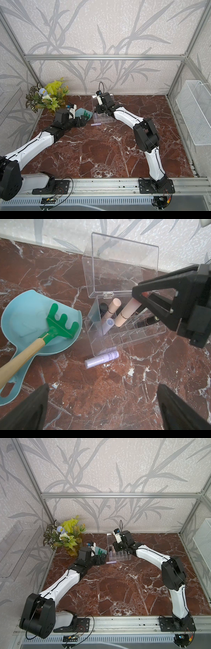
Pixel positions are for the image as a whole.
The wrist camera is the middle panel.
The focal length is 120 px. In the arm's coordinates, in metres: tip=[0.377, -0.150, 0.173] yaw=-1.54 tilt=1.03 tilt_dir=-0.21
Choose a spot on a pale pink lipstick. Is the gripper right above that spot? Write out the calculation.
Pale pink lipstick: at (127, 312)
Where the gripper would land: (71, 393)
Error right in the picture ≈ 0.069 m
Error up in the picture ≈ 0.118 m
Picture right, in the arm's axes = (cos(yaw), sin(yaw)) = (cos(-1.54), sin(-1.54)) = (0.031, -1.000)
Picture up, in the arm's axes = (-sin(yaw), cos(yaw)) = (1.000, 0.031)
Move = error right * picture right + error up * picture up = 0.069 * (0.031, -1.000) + 0.118 * (1.000, 0.031) = (0.120, -0.065) m
New position = tip + move = (0.377, -0.150) + (0.120, -0.065) = (0.497, -0.215) m
Length of the move = sqrt(0.120^2 + (-0.065)^2) = 0.136 m
Lined up (within 0.02 m)? 0.136 >= 0.02, so no
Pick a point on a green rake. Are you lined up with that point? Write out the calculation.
Green rake: at (62, 325)
Where the gripper would land: (71, 393)
Error right in the picture ≈ -0.037 m
Error up in the picture ≈ 0.121 m
Picture right, in the arm's axes = (cos(yaw), sin(yaw)) = (cos(-1.54), sin(-1.54)) = (0.031, -1.000)
Picture up, in the arm's axes = (-sin(yaw), cos(yaw)) = (1.000, 0.031)
Move = error right * picture right + error up * picture up = -0.037 * (0.031, -1.000) + 0.121 * (1.000, 0.031) = (0.120, 0.041) m
New position = tip + move = (0.377, -0.150) + (0.120, 0.041) = (0.497, -0.109) m
Length of the move = sqrt(0.120^2 + 0.041^2) = 0.127 m
Lined up (within 0.02 m)? 0.127 >= 0.02, so no
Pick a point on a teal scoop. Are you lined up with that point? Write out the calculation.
Teal scoop: at (21, 314)
Where the gripper would land: (71, 393)
Error right in the picture ≈ -0.120 m
Error up in the picture ≈ 0.138 m
Picture right, in the arm's axes = (cos(yaw), sin(yaw)) = (cos(-1.54), sin(-1.54)) = (0.031, -1.000)
Picture up, in the arm's axes = (-sin(yaw), cos(yaw)) = (1.000, 0.031)
Move = error right * picture right + error up * picture up = -0.120 * (0.031, -1.000) + 0.138 * (1.000, 0.031) = (0.134, 0.124) m
New position = tip + move = (0.377, -0.150) + (0.134, 0.124) = (0.511, -0.026) m
Length of the move = sqrt(0.134^2 + 0.124^2) = 0.183 m
Lined up (within 0.02 m)? 0.183 >= 0.02, so no
